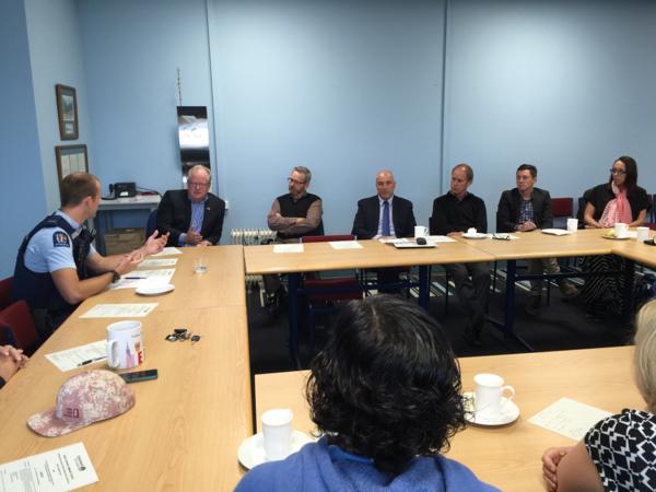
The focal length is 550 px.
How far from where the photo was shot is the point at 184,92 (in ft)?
17.4

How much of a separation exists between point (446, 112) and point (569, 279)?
2107mm

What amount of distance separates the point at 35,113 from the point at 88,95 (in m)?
1.28

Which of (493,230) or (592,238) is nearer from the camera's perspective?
(592,238)

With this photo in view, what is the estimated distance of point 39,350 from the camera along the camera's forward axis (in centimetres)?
193

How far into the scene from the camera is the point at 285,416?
1.25 m

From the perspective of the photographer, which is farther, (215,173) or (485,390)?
(215,173)

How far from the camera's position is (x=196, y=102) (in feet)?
17.5

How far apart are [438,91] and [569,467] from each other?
5098 mm

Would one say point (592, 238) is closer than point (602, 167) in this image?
Yes

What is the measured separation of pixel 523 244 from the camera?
3.85 metres

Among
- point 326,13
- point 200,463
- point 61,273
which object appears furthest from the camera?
point 326,13

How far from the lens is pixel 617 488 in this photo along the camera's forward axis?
1.05m

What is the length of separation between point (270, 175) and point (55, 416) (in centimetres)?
431

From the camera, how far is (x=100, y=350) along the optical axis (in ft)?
6.33

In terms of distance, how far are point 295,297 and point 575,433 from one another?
2345 mm

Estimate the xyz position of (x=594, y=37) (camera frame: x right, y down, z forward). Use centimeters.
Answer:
(287, -225, 588)

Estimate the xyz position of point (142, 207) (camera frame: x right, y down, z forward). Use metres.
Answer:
(-1.68, -0.35, 4.95)

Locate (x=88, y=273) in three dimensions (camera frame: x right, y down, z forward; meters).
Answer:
(-1.33, 0.15, 3.01)

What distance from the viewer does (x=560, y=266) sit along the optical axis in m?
5.47

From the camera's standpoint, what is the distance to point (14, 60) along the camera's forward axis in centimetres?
391

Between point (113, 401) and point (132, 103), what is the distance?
4.40 metres

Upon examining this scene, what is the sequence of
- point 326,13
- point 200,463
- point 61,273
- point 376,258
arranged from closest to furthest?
1. point 200,463
2. point 61,273
3. point 376,258
4. point 326,13
